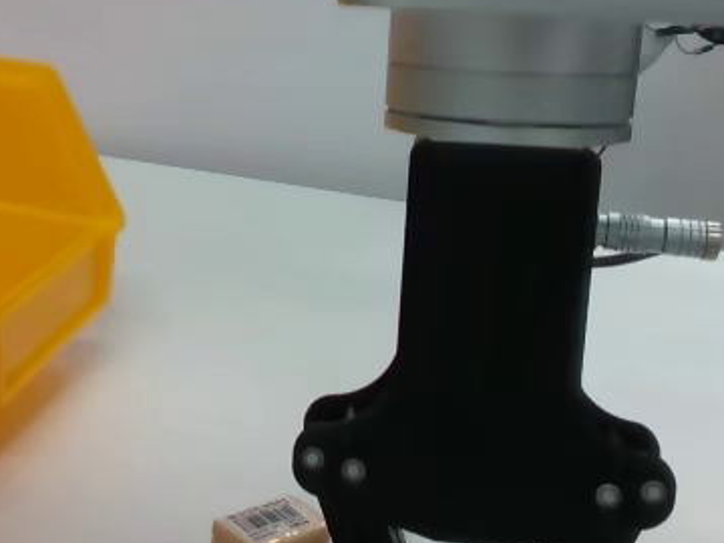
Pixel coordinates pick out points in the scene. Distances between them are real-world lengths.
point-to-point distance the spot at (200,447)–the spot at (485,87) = 269 mm
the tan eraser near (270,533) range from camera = 383 mm
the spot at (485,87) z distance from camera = 221 mm
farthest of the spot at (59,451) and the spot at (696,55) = the spot at (696,55)
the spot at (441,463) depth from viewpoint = 248 mm
